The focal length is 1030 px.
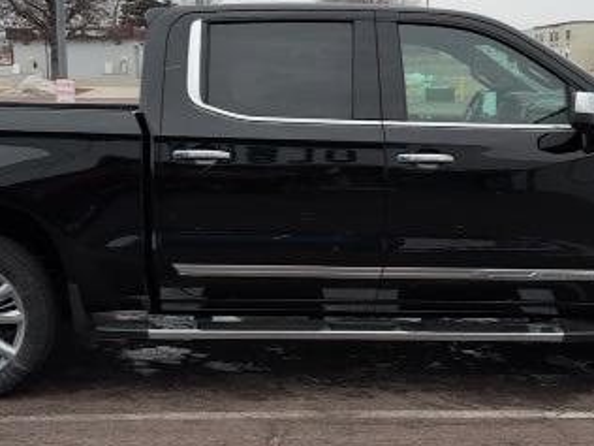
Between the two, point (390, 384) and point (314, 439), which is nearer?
point (314, 439)

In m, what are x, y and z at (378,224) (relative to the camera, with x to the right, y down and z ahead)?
(0.40, 0.01, 4.99)

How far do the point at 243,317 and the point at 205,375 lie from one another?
62 cm

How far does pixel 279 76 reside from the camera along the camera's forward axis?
5093mm

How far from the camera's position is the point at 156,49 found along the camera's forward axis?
5139 mm

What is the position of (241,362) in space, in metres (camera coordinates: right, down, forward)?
(-0.32, 0.80, 5.93)

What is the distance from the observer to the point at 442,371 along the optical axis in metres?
5.71

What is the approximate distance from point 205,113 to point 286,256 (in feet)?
2.61

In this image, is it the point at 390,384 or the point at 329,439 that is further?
the point at 390,384

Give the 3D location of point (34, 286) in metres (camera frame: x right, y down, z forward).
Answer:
(-1.29, 0.32, 5.09)

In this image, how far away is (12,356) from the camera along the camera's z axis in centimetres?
513

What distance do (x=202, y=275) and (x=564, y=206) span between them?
5.94 ft

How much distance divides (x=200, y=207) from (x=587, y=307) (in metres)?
2.00

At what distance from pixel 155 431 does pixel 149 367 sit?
1.13 meters

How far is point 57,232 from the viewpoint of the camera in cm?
507

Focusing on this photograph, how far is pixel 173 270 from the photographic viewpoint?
509cm

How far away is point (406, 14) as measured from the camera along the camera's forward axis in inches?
203

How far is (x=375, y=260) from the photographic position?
16.5 ft

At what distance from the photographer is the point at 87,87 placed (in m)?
48.9

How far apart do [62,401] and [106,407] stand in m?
0.26
